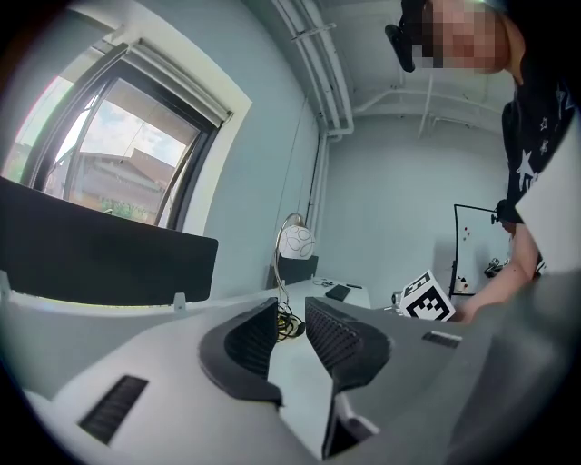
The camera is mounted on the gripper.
**Question:** Range to the spot at pixel (201, 275)?
**Answer:** About 41.1 cm from the camera.

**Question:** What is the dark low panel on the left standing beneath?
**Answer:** the open window

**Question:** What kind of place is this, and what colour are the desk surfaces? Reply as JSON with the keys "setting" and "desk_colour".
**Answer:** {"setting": "indoor room with desks", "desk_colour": "white"}

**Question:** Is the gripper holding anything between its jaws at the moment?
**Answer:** No, the gripper's black jaws are open and nothing is held between them.

**Question:** Find the real distance, not the image one, between the lamp at (297, 242) and the spot at pixel (400, 231).
**Answer:** Somewhere around 148.1 cm.

**Question:** Which has more distance from the camera: the lamp at (297, 242) or the spot at pixel (375, 142)?
**Answer:** The spot at pixel (375, 142) is further away.

